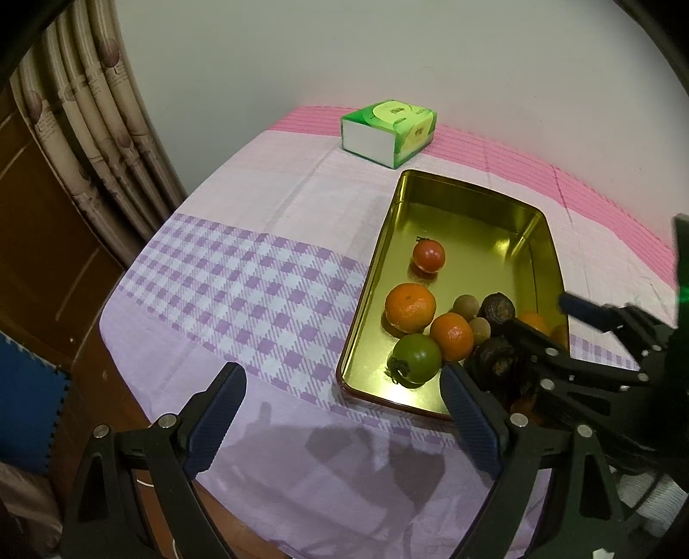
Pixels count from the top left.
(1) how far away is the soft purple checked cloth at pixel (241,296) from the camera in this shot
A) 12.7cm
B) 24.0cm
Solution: B) 24.0cm
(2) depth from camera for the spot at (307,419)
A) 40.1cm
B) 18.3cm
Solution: B) 18.3cm
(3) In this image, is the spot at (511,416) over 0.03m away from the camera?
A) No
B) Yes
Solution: B) Yes
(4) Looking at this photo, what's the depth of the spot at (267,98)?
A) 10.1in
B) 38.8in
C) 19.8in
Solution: C) 19.8in
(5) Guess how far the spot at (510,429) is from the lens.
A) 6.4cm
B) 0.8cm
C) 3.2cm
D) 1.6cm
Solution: A) 6.4cm
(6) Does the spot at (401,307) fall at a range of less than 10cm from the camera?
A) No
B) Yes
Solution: A) No
